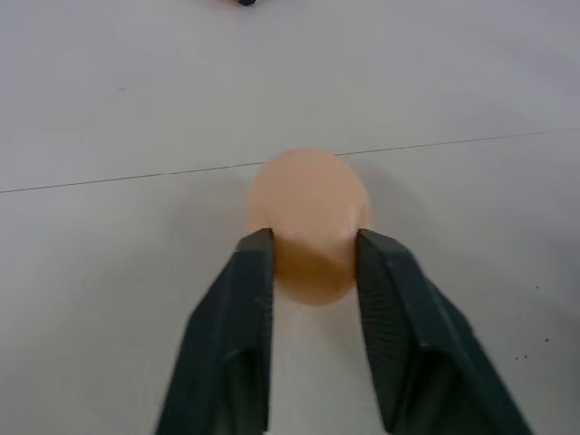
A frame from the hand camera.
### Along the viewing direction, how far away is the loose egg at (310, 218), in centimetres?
Approximately 9.0 centimetres.

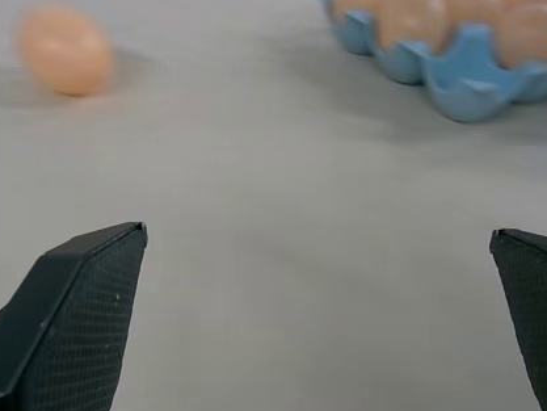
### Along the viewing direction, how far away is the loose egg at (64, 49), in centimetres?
Approximately 25.0 centimetres.

